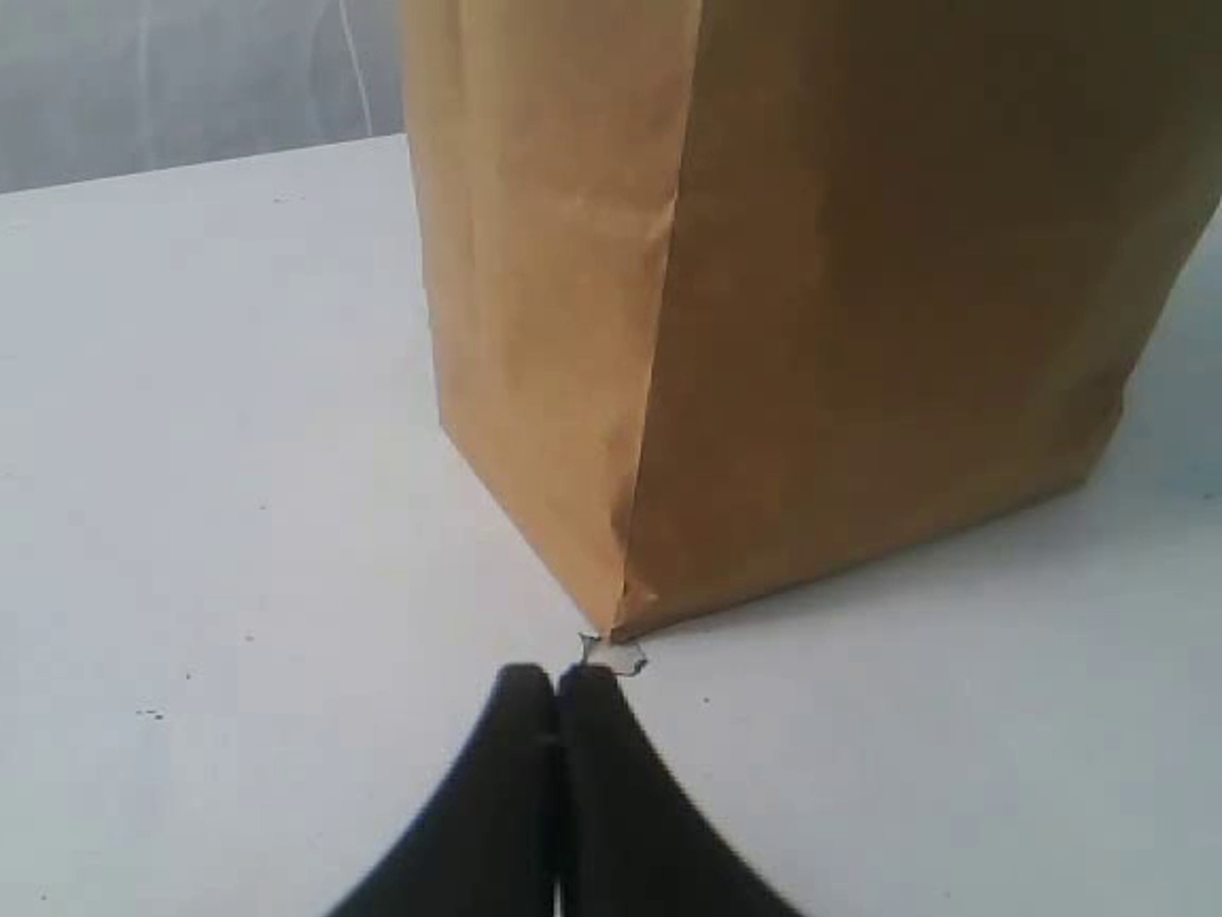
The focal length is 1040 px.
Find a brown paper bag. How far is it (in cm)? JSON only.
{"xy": [800, 281], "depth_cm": 25.7}
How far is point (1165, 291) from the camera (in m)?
0.320
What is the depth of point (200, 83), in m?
0.707
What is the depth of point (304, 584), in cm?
34.8
